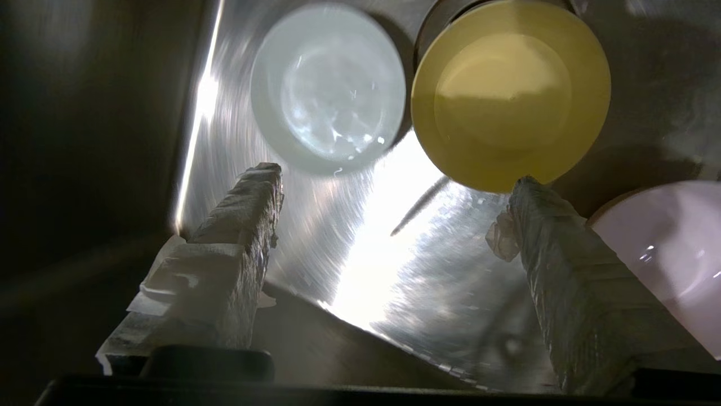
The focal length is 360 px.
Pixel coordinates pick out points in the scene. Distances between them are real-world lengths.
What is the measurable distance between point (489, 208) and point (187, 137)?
288 millimetres

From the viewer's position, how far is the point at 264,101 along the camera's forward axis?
0.944 feet

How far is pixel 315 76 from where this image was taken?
278 millimetres

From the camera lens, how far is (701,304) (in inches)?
9.78

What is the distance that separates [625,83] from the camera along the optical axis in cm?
24.7

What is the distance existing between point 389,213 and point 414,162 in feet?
0.164

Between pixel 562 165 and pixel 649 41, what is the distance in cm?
10.1

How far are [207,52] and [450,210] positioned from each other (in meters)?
0.260

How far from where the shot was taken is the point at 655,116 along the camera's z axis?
0.246 meters

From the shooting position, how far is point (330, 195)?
0.327 metres

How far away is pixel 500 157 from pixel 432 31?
10.3 centimetres

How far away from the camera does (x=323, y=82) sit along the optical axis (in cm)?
27.8

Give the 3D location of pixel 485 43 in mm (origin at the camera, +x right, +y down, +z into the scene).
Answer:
(88, -115, 255)

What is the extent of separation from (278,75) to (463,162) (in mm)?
158

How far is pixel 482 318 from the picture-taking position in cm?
31.3

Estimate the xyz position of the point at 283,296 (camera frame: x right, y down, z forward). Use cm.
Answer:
(-7.7, 8.9, 35.0)

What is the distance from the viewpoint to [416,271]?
1.053 feet

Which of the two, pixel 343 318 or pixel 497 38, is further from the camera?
pixel 343 318

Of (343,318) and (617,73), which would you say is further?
(343,318)

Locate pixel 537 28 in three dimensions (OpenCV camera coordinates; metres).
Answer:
(0.116, -0.116, 0.236)
